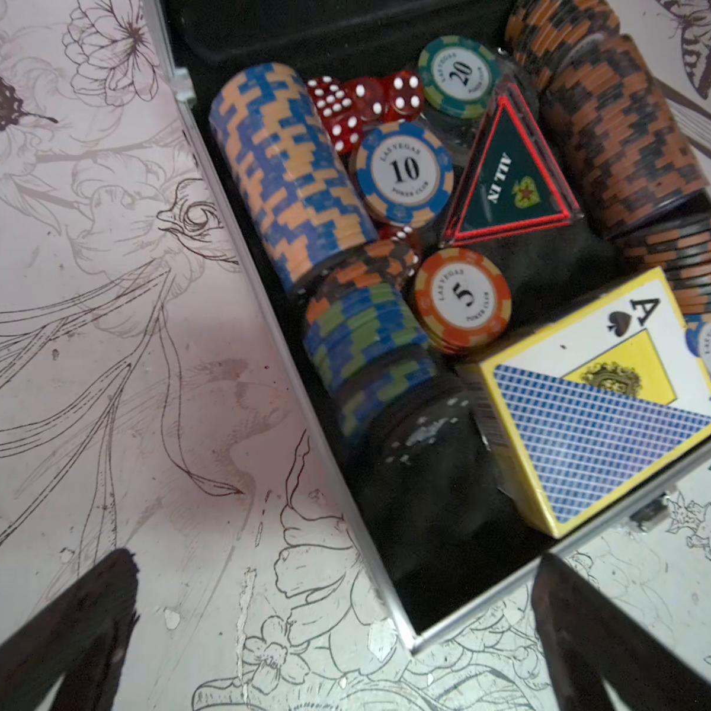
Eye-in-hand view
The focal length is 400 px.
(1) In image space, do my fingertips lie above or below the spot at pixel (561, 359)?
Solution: below
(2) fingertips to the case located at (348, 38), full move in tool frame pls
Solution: 0.5 centimetres right; 12.2 centimetres up; 14.7 centimetres forward
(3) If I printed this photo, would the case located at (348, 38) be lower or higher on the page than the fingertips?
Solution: higher
